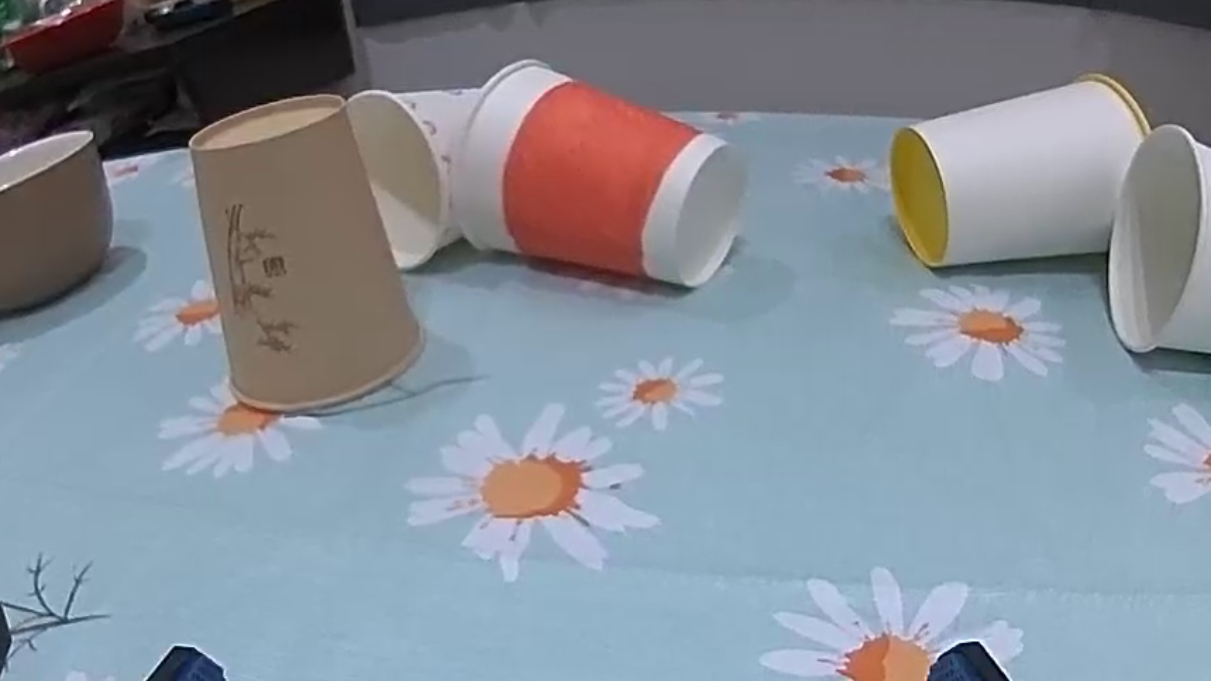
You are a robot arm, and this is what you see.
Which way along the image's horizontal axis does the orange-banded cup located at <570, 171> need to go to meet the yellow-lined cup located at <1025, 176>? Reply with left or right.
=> right
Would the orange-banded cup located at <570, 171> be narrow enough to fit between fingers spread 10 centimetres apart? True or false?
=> true
